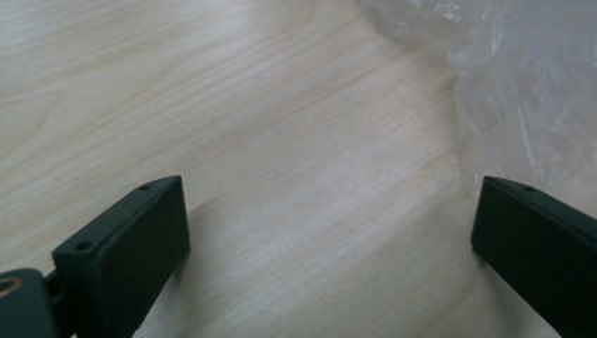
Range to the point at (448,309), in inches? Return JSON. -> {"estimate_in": 3.6}
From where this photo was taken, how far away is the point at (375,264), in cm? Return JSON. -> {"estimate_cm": 9.7}
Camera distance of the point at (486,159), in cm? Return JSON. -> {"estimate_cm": 11.2}
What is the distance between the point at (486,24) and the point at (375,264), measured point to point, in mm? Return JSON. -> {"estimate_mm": 127}
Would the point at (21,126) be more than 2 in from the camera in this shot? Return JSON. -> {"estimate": true}
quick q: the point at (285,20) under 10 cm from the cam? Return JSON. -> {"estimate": false}
